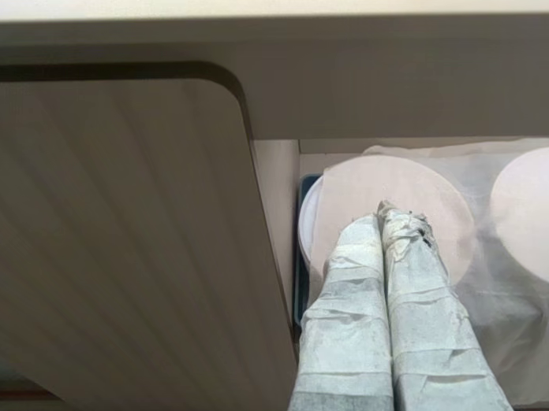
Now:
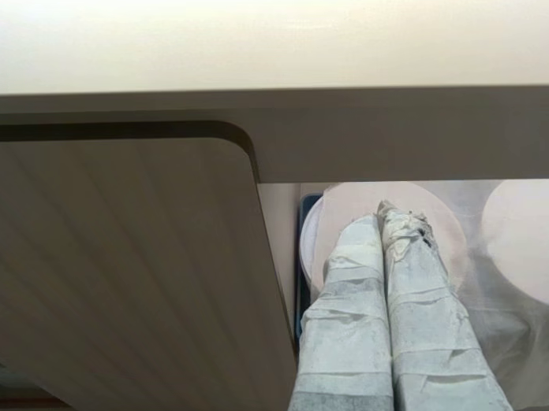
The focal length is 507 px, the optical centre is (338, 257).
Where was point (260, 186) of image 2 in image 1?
[255, 147]
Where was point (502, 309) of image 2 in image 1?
[513, 293]
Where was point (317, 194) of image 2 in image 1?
[316, 175]
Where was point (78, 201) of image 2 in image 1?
[51, 158]
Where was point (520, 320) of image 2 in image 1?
[532, 304]
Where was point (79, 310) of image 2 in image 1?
[60, 289]
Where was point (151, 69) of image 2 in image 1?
out of view
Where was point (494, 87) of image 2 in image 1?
[518, 13]
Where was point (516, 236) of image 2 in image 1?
[526, 217]
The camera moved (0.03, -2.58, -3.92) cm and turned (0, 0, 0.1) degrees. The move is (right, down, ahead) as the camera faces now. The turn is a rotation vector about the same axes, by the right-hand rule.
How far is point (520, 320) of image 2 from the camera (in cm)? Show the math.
Match in image 1: (532, 304)
Lens distortion: small
Without the rotation = (532, 304) rotated by (0, 0, -0.1) degrees = (532, 304)
Shift in y = 304 - 320 = -16 px
Pixels from centre = 304 - 257 = 47 px
Depth = (focal length * move down - pixels from centre * move ahead) / shift = (507 * (-2.58) - 47 * (-3.92)) / (-16) = (-1308.06 - (-184.24)) / (-16) = -1123.82 / (-16) = 70.2 cm
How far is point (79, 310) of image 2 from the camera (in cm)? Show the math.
Match in image 1: (60, 289)
Lens distortion: small
Without the rotation = (60, 289) rotated by (0, 0, -0.1) degrees = (60, 289)
Shift in y = 289 - 310 = -21 px
Pixels from centre = 289 - 257 = 32 px
Depth = (focal length * move down - pixels from centre * move ahead) / shift = (507 * (-2.58) - 32 * (-3.92)) / (-21) = (-1308.06 - (-125.44)) / (-21) = -1182.62 / (-21) = 56.3 cm
